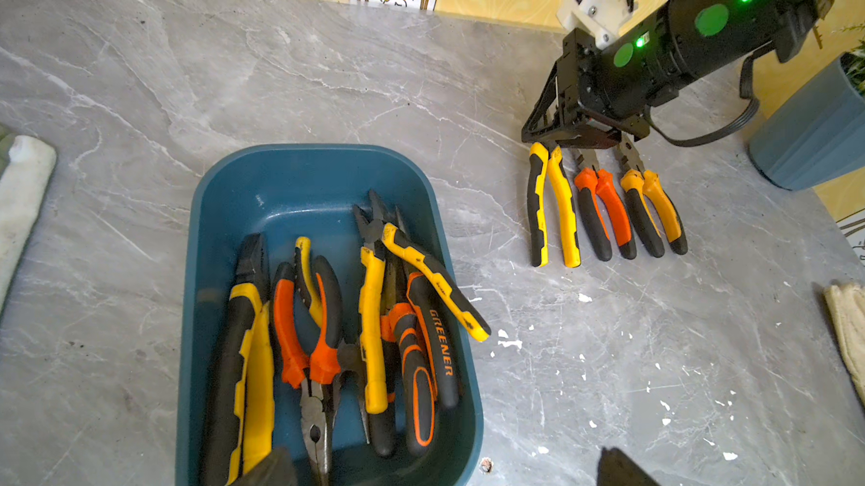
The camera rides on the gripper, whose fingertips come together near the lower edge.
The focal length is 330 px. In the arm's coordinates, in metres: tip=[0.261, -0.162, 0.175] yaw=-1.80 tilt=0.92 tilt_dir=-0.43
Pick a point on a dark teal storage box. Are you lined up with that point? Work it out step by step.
Dark teal storage box: at (288, 190)
Where the gripper would land if lowered vertically: (390, 450)
Offset right in the image ≈ -0.095 m
Offset up in the image ≈ 0.181 m
Image right, in the arm's axes = (cos(yaw), sin(yaw)) = (cos(-1.80), sin(-1.80)) = (-0.227, -0.974)
Image up, in the arm's axes = (-sin(yaw), cos(yaw)) = (0.974, -0.227)
Move = offset right × image right + offset up × image up = -0.095 × (-0.227, -0.974) + 0.181 × (0.974, -0.227) = (0.198, 0.051) m
New position = tip + move = (0.261, -0.162) + (0.198, 0.051) = (0.459, -0.111) m
Distance to move = √(0.198² + 0.051²) = 0.204 m
Lined up (within 0.02 m)? 0.204 ≥ 0.02, so no
